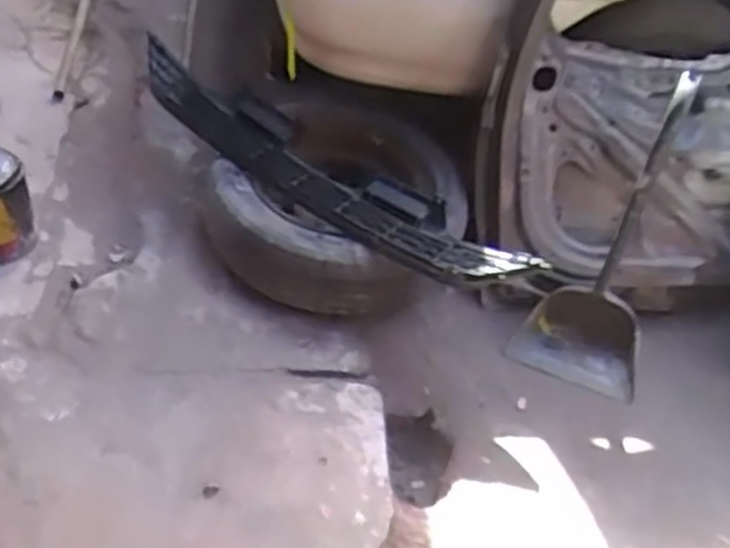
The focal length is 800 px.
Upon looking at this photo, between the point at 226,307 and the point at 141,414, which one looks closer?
the point at 141,414

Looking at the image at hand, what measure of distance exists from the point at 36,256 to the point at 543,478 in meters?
1.157

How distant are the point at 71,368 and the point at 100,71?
42.32 inches

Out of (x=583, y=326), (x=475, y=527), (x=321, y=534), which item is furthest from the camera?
(x=583, y=326)

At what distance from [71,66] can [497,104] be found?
124.9cm

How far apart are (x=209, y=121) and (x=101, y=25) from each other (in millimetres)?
939

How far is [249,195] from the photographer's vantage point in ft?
5.561

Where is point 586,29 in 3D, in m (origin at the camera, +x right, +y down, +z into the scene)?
(0.462, -0.515, 1.729)

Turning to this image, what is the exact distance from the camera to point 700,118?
172.7 cm

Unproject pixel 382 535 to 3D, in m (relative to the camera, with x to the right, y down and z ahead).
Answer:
(0.027, 0.450, 1.389)

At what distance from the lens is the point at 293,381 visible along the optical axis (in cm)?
158.2

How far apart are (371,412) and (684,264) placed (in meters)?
0.751

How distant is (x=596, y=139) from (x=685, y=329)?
478 millimetres

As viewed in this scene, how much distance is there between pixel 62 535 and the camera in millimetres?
1340

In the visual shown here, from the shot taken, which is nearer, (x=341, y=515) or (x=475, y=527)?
(x=341, y=515)

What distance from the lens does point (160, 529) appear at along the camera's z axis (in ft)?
4.422

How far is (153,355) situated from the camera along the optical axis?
62.07 inches

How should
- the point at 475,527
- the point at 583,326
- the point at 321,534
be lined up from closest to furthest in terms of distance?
the point at 321,534, the point at 475,527, the point at 583,326

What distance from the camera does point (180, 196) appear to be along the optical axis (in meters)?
1.919

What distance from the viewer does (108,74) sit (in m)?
2.212

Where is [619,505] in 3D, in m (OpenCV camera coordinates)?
(0.472, 0.434, 1.550)

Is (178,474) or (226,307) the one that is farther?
(226,307)

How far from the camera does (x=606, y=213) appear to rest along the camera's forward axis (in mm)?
1774
